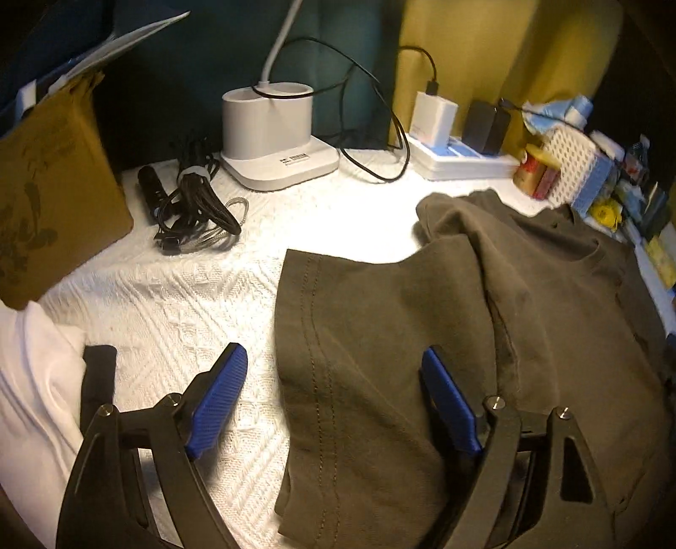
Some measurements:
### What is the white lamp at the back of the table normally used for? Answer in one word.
Lighting

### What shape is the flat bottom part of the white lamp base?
A rounded rectangle

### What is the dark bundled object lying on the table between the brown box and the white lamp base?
It is a bundle of cables.

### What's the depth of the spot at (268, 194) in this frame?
19.7 centimeters, roughly.

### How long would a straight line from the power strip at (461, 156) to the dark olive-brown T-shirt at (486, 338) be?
Just about 21.9 centimeters.

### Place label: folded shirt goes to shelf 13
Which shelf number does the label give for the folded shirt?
The label says the folded shirt goes to shelf 13.

